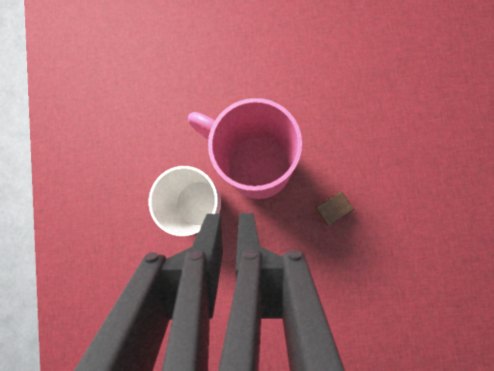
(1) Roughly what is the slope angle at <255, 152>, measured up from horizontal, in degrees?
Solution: Around 0°
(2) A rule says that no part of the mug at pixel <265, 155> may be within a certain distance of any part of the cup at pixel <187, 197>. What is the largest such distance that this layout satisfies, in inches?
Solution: Around 0.4 inches
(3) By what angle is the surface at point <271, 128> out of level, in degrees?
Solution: Around 90°
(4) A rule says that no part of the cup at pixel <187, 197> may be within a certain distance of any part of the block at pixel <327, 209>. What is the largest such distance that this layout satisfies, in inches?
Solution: Around 3.9 inches
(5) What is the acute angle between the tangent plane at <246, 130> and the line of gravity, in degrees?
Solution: Around 0°
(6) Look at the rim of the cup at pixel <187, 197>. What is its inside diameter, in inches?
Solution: Around 2.3 inches
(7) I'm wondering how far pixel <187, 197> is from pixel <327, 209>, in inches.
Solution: Around 5.9 inches
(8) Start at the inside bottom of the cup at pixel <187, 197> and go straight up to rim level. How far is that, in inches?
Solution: Around 2.3 inches
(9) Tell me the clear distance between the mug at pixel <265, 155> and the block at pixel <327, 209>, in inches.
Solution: Around 1.5 inches
